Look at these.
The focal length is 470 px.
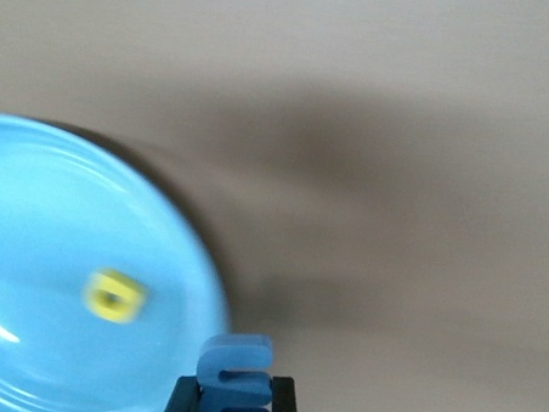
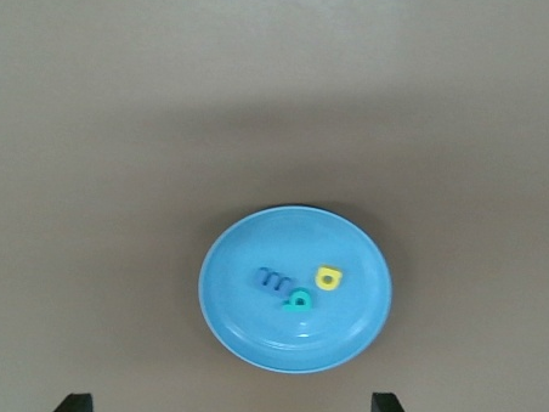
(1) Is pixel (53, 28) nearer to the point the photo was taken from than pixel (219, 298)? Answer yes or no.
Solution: Yes.
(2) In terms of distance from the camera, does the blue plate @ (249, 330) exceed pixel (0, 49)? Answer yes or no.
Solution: Yes.
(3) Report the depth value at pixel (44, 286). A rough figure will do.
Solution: 52 cm.
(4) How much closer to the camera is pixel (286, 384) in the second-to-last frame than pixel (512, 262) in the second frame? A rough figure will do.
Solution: 34 cm.
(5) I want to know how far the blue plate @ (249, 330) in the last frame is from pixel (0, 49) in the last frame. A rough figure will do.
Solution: 38 cm.
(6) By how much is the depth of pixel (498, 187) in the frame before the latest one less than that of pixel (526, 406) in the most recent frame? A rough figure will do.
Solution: 34 cm.
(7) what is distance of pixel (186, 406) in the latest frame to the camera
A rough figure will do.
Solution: 57 cm.
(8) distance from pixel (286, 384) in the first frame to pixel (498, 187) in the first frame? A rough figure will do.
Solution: 13 cm.
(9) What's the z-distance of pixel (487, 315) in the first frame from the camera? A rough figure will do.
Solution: 23 cm.
